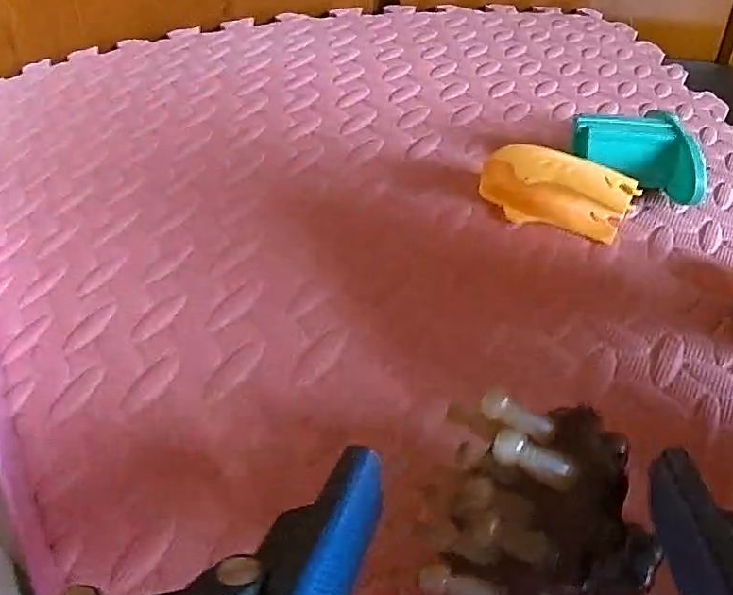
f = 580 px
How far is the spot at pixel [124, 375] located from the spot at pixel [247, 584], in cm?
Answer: Looks like 14.4cm.
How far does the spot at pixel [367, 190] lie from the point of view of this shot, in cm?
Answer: Roughly 27.2cm from the viewpoint.
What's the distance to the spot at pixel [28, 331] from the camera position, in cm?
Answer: I'd say 21.6cm.
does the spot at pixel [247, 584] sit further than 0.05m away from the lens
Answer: yes
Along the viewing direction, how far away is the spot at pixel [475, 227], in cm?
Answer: Around 25.2cm.
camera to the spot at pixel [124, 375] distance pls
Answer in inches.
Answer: Estimated at 7.9in.
